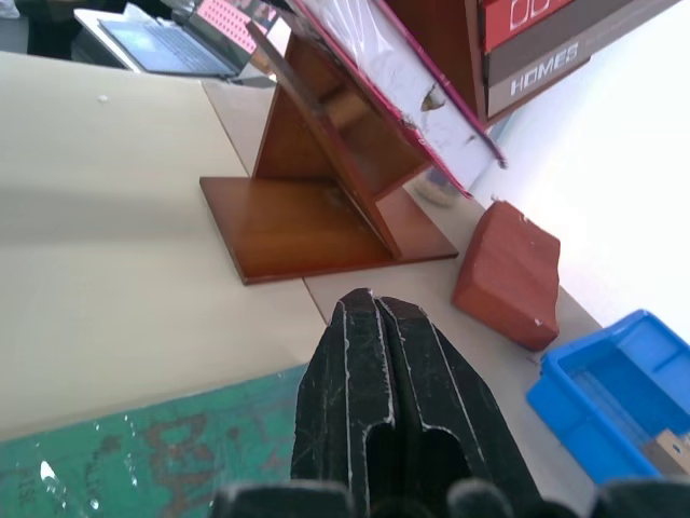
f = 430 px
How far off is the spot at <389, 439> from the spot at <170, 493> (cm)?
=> 22.8
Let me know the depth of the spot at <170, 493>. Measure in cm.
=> 23.4
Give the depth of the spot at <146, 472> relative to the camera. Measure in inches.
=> 9.4
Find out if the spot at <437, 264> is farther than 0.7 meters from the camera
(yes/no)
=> no
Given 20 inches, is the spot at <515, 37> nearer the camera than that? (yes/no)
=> yes
